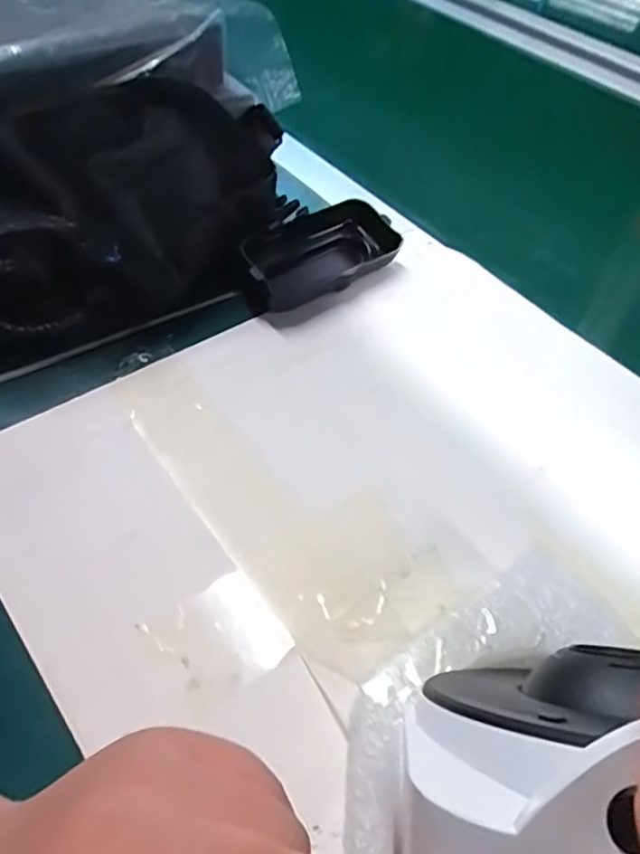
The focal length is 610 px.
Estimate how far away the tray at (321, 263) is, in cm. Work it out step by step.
Endpoints: (243, 292), (396, 231)
Actual size ~ 10.8 cm
Size in the image = sqrt((396 - 243)**2 + (292 - 231)**2) = 165 px
Depth = focal length * actual size / size in the image = 610 * 10.8 / 165 = 39.9 cm
